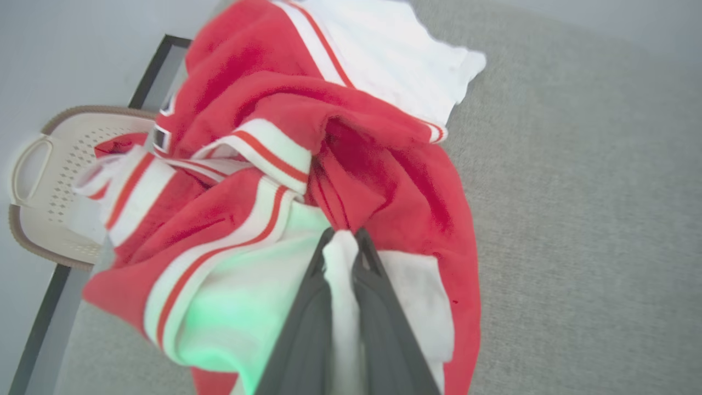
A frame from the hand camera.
distance from camera to the surface at (x=179, y=154): 14.3 centimetres
farther target (the surface at (x=276, y=41), the surface at (x=422, y=48)): the surface at (x=422, y=48)
the surface at (x=552, y=343) camera distance: 14.8 centimetres
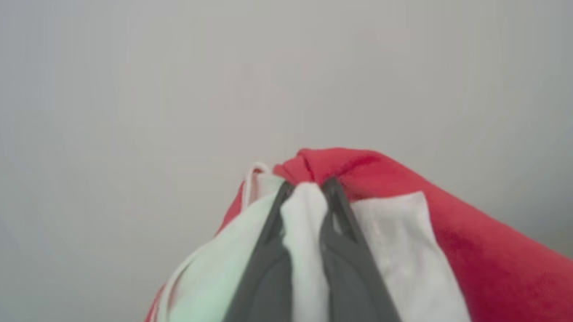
distance from camera to the surface at (x=94, y=105): 50.9 centimetres
the surface at (x=5, y=27) camera distance: 45.1 centimetres
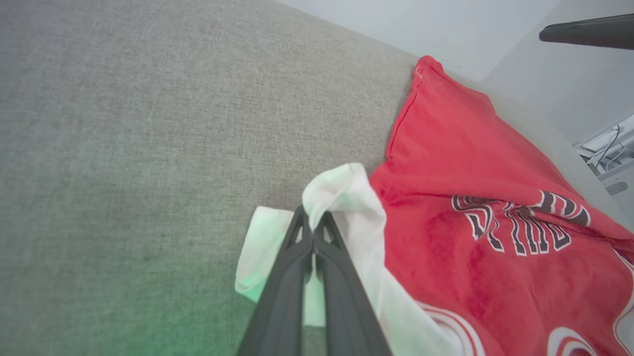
distance from camera to the surface at (x=425, y=132): 21.5 centimetres
the surface at (x=388, y=206) camera distance: 15.2 centimetres
